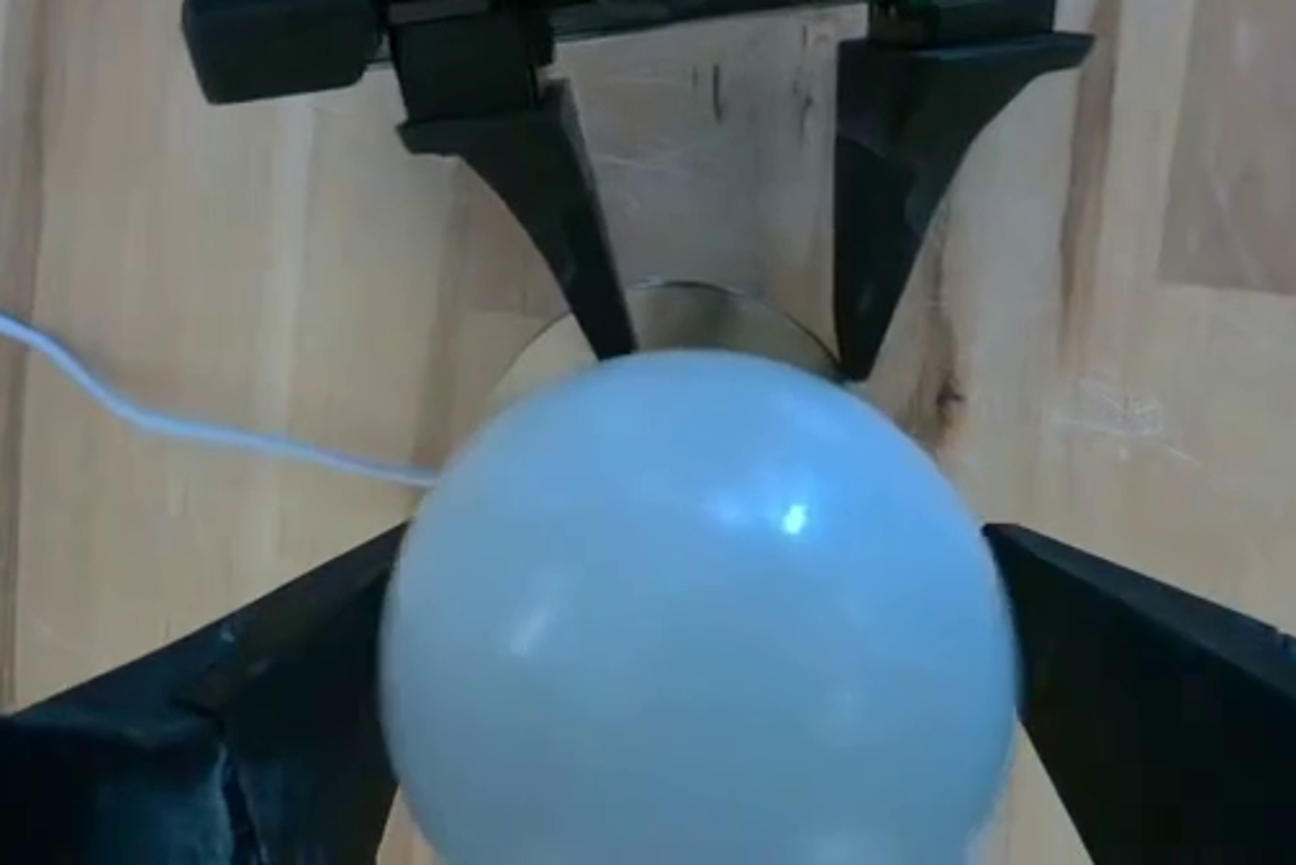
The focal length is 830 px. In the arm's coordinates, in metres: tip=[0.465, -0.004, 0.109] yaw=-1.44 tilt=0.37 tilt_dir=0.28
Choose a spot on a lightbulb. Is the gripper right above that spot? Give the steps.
Lightbulb: pixel (694, 612)
Spot straight below the gripper: (690, 556)
Error right in the picture ~ -0.001 m
Error up in the picture ~ 0.001 m
Picture right, in the arm's axes = (cos(yaw), sin(yaw)) = (cos(-1.44), sin(-1.44)) = (0.130, -0.991)
Picture up, in the arm's axes = (-sin(yaw), cos(yaw)) = (0.991, 0.130)
Move = error right * picture right + error up * picture up = -0.001 * (0.130, -0.991) + 0.001 * (0.991, 0.130) = (0.001, 0.001) m
Goal = tip + move = (0.465, -0.004) + (0.001, 0.001) = (0.466, -0.003) m
Distance to move = sqrt(0.001**2 + 0.001**2) = 0.001 m
Lined up (within 0.02 m)? 0.001 < 0.02, so yes
